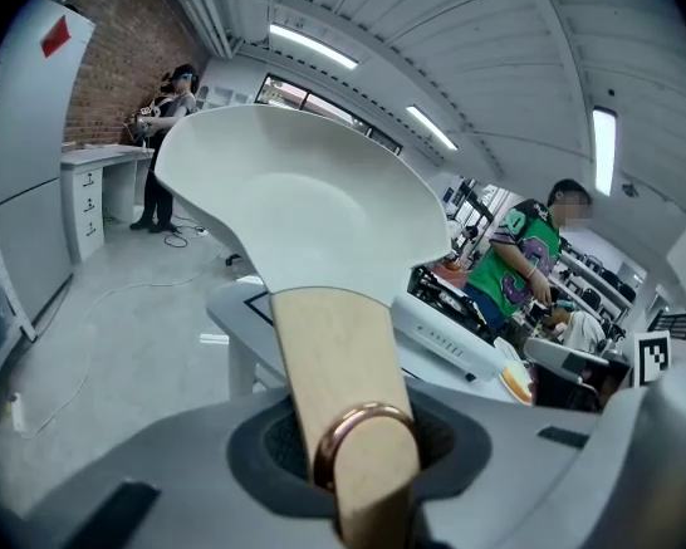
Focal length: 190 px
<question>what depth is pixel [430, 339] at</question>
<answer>Estimated at 297 millimeters.</answer>
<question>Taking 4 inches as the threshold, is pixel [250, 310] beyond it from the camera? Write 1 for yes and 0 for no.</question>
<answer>1</answer>
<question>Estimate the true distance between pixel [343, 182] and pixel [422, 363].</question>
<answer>Around 320 millimeters, point to point.</answer>
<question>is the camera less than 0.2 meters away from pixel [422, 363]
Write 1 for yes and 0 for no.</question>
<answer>0</answer>
